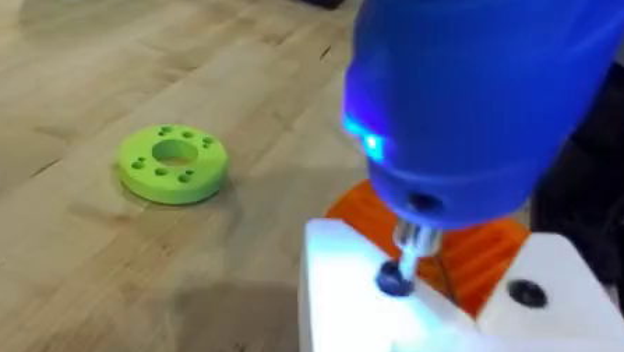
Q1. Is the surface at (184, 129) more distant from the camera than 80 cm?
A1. no

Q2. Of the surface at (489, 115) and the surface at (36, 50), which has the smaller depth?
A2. the surface at (489, 115)

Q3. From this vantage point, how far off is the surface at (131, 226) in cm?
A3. 36 cm

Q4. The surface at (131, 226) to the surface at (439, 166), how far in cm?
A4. 30 cm

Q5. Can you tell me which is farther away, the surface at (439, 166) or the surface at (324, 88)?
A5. the surface at (324, 88)

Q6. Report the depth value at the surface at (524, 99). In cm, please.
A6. 10 cm

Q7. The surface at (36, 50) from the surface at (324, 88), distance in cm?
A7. 32 cm

